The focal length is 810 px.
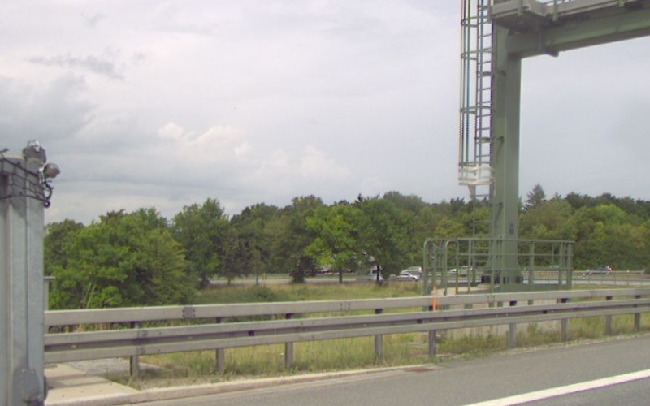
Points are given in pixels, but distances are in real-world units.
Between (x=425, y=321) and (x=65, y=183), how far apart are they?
11.3 metres

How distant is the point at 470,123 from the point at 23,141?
15.9m

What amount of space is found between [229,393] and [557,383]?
13.6 feet

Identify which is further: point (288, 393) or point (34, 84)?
point (288, 393)

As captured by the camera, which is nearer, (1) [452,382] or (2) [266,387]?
(2) [266,387]

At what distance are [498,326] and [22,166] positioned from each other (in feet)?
51.7

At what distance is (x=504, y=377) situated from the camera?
10.8m

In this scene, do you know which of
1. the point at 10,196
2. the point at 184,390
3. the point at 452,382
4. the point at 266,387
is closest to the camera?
the point at 10,196

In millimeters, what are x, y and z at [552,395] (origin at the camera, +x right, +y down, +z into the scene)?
(2565, 2104, 9355)

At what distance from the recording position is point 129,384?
346 inches

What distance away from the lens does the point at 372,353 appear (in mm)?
12864

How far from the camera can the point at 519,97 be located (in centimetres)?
1880

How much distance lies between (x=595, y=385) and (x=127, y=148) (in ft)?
28.9

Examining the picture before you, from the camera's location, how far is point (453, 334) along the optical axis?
16.8 m

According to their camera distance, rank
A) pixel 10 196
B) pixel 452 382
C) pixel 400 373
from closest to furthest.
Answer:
1. pixel 10 196
2. pixel 452 382
3. pixel 400 373

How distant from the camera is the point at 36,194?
233cm

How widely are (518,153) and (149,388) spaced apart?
1222 centimetres

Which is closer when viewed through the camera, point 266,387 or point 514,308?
point 266,387

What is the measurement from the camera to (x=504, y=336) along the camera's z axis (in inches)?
658

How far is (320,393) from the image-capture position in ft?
30.1

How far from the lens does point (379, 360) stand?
12706 mm

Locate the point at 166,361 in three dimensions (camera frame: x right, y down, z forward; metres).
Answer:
(-2.10, 2.03, 10.46)

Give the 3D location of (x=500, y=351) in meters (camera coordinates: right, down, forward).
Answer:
(3.05, 2.52, 14.48)
